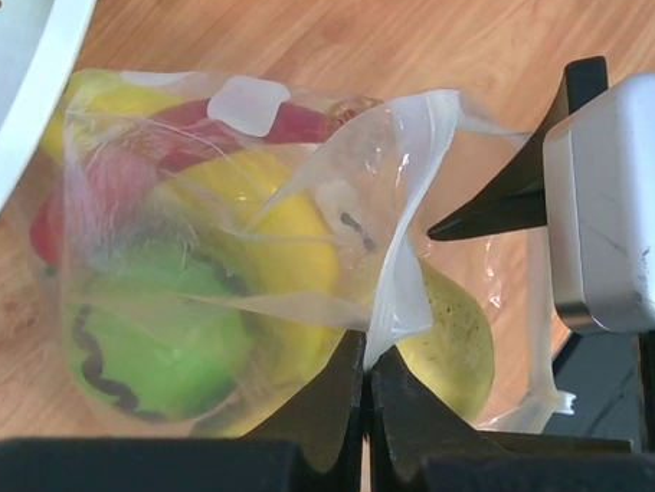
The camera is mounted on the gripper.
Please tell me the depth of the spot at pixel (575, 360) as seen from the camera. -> The camera is 39.3 centimetres from the spot at pixel (575, 360).
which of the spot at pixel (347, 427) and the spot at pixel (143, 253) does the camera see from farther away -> The spot at pixel (143, 253) is deeper.
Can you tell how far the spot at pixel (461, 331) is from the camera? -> Roughly 22.9 centimetres from the viewpoint.
